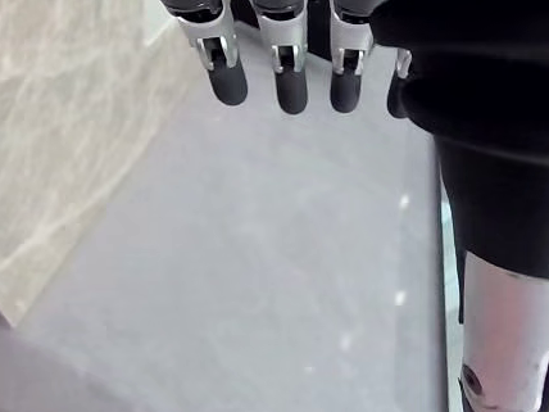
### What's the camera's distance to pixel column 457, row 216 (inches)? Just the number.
2.7

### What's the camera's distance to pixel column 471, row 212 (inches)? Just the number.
2.5

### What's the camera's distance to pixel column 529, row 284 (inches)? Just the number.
2.4

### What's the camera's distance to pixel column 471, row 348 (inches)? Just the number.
3.2

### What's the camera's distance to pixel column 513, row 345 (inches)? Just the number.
2.8

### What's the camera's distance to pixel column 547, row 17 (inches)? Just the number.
1.6

